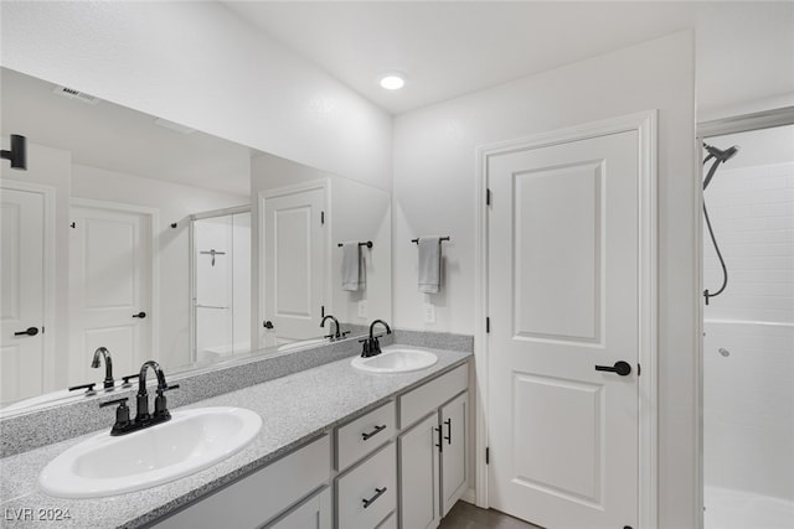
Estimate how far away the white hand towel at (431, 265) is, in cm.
235.4
